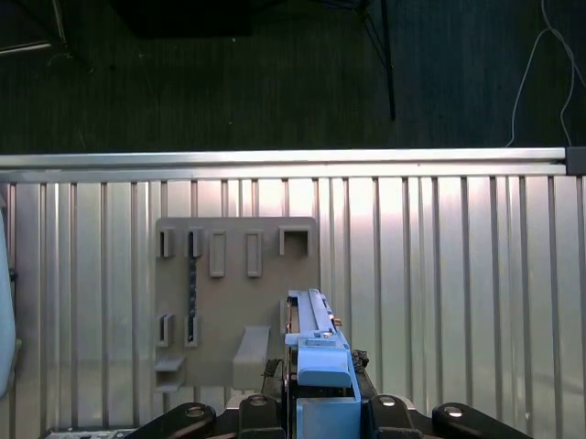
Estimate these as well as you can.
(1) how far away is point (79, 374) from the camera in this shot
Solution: The depth is 46.3 centimetres.
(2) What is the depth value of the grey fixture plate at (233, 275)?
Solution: Around 45.9 centimetres.
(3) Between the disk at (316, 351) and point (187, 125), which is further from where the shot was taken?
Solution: Point (187, 125) lies farther out.
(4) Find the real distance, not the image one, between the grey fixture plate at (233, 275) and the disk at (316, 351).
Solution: 34.0 centimetres
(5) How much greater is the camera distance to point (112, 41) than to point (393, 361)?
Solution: About 81.7 centimetres further away.
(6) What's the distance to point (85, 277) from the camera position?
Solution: It's about 46.7 centimetres away.
